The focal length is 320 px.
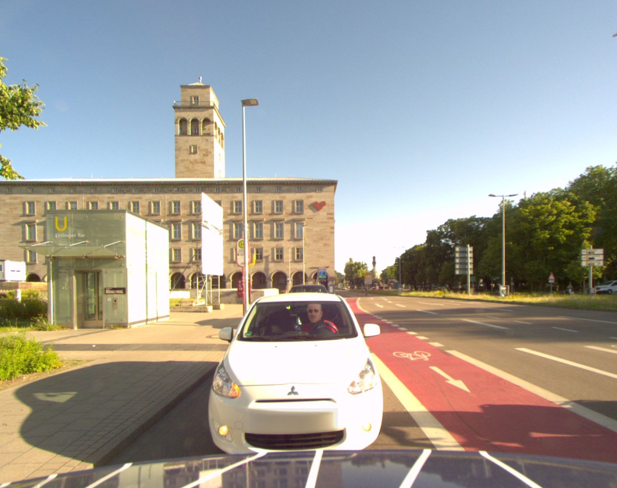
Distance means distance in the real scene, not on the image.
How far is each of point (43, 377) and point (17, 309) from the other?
453 inches

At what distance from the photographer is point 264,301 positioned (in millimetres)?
27795

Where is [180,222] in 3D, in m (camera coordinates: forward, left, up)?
(57.51, 22.21, 3.48)

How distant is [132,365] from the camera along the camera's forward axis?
6.46m

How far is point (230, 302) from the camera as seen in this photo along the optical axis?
27.8 m

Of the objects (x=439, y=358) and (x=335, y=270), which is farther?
(x=335, y=270)

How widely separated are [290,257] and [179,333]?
45441 millimetres

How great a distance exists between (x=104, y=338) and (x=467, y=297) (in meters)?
27.6

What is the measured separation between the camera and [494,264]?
52.9 m

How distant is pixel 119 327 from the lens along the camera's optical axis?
37.1ft

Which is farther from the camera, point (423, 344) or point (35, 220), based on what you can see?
point (35, 220)

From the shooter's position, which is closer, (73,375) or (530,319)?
(73,375)

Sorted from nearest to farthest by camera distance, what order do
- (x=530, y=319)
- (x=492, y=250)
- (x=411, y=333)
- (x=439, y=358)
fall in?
(x=439, y=358) < (x=411, y=333) < (x=530, y=319) < (x=492, y=250)

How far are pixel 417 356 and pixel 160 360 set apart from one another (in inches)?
228

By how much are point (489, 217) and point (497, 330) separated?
2778 inches

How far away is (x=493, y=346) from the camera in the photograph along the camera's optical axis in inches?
309

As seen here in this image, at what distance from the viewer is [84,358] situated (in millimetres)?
7148

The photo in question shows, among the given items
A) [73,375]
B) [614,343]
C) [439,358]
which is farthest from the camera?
[614,343]

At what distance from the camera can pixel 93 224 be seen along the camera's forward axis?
464 inches

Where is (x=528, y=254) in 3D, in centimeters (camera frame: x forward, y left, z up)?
(6389, -4522, -225)

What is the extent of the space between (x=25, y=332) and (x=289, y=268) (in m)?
45.7

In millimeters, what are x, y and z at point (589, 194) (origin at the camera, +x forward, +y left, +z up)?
(61261, -54120, 9218)

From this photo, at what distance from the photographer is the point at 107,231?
1173cm
